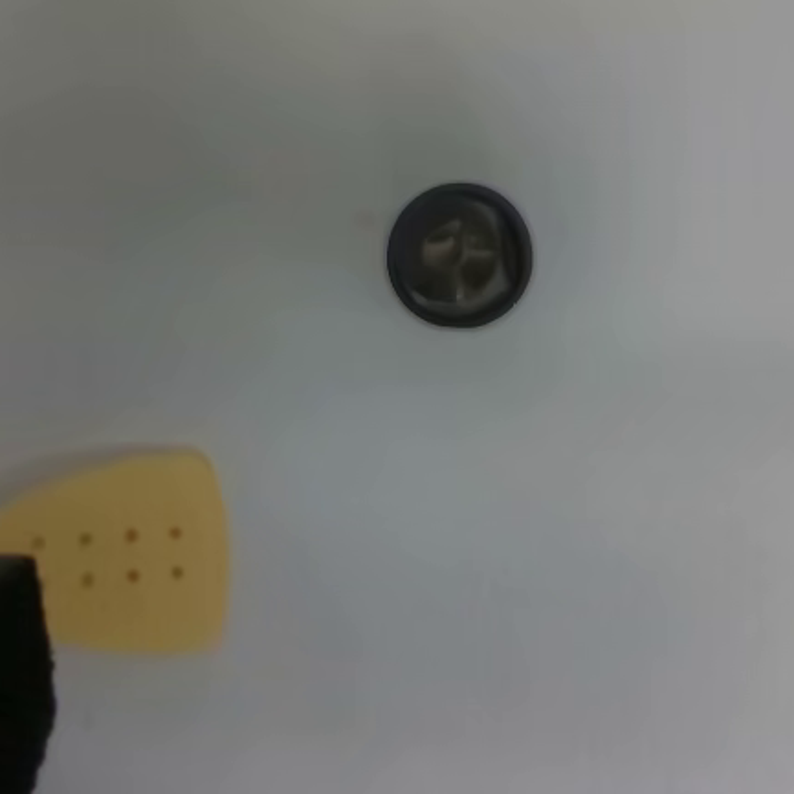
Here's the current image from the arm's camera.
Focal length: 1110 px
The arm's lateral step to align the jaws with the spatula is 7.9 cm to the left.
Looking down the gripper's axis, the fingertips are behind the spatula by 13.5 cm.
